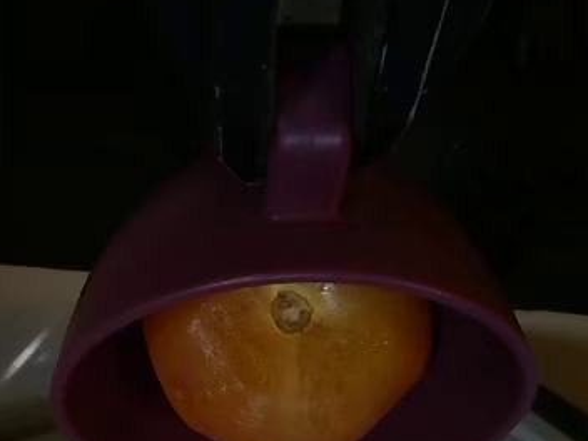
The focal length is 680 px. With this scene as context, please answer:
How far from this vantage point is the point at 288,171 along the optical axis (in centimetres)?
8.7

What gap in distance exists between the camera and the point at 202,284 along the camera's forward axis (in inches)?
3.24

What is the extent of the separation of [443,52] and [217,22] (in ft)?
0.079

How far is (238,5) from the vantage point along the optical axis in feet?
0.213

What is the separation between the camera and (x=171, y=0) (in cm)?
6.6

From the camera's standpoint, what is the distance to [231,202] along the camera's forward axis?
0.097m

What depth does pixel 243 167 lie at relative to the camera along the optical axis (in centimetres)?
9.1

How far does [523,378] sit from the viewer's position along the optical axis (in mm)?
126

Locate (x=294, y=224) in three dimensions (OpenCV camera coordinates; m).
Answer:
(0.000, 0.001, 0.093)

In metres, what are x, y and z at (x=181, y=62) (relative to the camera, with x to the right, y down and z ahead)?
(-0.012, -0.017, 0.071)

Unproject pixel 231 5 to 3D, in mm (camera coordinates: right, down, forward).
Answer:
(-6, -21, 65)

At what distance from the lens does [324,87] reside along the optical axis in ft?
0.269

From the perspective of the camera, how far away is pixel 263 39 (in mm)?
69

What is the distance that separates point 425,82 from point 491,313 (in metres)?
0.043

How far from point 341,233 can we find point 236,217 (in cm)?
1.5

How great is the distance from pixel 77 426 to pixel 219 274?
5.9 centimetres
